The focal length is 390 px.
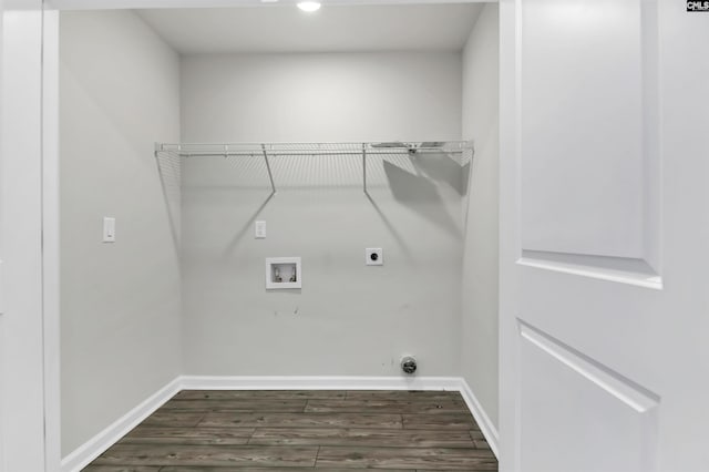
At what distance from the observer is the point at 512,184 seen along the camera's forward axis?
38.8 inches

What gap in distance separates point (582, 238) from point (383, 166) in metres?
2.04

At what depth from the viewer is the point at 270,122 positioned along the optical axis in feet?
8.96

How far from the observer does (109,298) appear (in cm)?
199

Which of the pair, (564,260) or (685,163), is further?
(564,260)

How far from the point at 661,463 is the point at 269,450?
179 centimetres

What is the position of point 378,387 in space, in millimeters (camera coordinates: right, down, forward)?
(164, 1041, 2686)

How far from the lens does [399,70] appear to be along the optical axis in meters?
2.70

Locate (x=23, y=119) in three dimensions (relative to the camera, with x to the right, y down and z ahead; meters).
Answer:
(-0.89, -0.31, 1.05)

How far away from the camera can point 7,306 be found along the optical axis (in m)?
1.00

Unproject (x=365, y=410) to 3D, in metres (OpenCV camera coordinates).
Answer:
(0.06, 1.05, 2.36)

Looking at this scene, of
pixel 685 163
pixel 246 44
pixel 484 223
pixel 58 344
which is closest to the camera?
pixel 685 163

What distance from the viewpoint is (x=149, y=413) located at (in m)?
2.32

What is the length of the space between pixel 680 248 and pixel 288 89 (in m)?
2.60

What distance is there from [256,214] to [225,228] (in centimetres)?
24

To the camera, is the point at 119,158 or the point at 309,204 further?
the point at 309,204

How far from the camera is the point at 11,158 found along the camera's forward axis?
40.1 inches

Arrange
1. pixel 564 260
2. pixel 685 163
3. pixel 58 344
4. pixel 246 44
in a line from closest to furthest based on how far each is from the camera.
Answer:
pixel 685 163, pixel 564 260, pixel 58 344, pixel 246 44

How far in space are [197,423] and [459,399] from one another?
63.0 inches

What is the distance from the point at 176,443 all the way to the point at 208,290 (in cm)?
101

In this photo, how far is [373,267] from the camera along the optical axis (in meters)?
2.71

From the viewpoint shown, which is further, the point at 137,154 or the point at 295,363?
the point at 295,363

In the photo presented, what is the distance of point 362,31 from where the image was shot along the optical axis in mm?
2422
